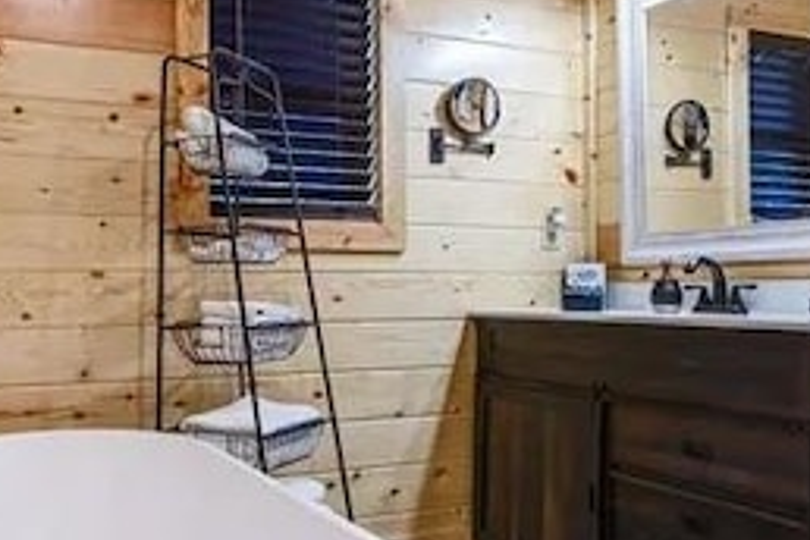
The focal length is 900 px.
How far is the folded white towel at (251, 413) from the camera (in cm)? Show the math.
Edges: (185, 418), (320, 423)
Physical size ≈ 36.5 cm
Size in the image = √((320 − 185)² + (423 − 418)²) = 135 px
Depth = focal length × physical size / size in the image = 900 × 36.5 / 135 = 243.3 cm
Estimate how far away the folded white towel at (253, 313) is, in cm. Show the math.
Edges: (199, 312), (307, 313)
Physical size ≈ 29.9 cm
Size in the image = √((307 − 199)² + (313 − 312)²) = 108 px
Depth = focal length × physical size / size in the image = 900 × 29.9 / 108 = 249.2 cm
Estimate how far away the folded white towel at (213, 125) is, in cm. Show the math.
Edges: (180, 127), (251, 132)
Physical size ≈ 19.1 cm
Size in the image = √((251 − 180)² + (132 − 127)²) = 71 px
Depth = focal length × physical size / size in the image = 900 × 19.1 / 71 = 242.1 cm
